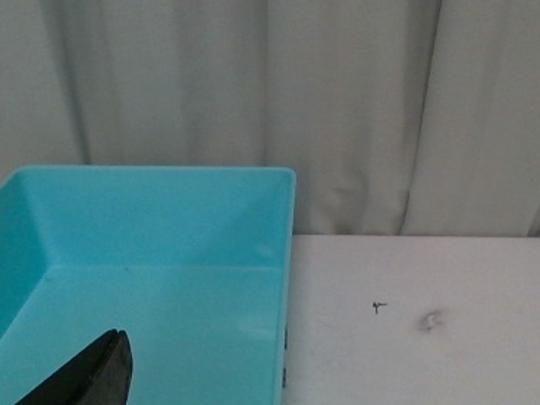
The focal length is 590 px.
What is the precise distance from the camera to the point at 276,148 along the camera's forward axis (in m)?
0.534

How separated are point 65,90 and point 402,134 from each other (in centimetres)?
29.6

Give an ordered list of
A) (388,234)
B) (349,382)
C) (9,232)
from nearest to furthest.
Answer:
1. (349,382)
2. (9,232)
3. (388,234)

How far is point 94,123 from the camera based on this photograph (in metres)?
0.539

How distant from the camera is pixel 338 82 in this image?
0.493 meters

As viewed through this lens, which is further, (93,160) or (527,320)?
(93,160)

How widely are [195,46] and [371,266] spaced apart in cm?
25.5

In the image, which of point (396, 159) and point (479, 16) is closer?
point (479, 16)

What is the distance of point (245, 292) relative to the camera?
51.8 centimetres

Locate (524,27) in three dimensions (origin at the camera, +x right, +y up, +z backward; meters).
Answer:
(0.201, 0.139, -0.451)

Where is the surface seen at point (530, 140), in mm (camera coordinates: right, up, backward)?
(233, 56, -510)

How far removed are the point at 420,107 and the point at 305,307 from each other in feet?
0.659

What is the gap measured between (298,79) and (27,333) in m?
0.303

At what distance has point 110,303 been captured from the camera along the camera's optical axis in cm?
51.1

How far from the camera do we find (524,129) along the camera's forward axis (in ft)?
1.652

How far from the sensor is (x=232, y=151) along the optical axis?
0.547 m

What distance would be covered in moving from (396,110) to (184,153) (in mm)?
197

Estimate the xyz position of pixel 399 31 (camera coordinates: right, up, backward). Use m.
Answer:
(0.104, 0.137, -0.466)

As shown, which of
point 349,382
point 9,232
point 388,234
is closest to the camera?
point 349,382

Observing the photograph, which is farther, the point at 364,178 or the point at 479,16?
the point at 364,178

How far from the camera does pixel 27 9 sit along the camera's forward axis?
47.3cm

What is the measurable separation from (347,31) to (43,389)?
42.8 cm

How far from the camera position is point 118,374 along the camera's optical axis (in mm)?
96
